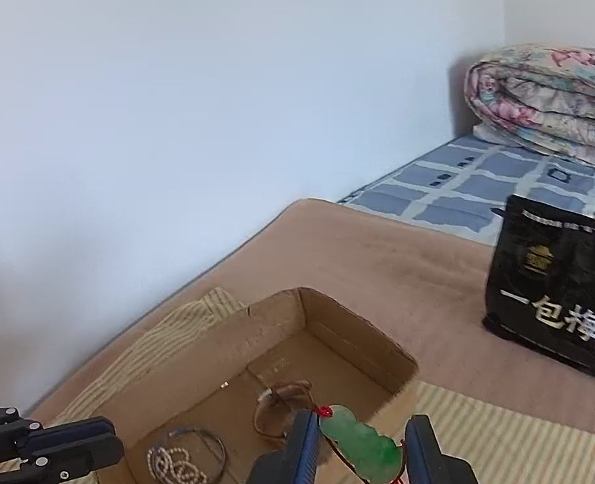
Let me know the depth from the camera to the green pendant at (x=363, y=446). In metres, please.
~0.107 m
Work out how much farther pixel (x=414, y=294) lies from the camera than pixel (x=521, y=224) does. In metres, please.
~0.123 m
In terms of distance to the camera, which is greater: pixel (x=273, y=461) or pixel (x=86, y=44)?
pixel (x=86, y=44)
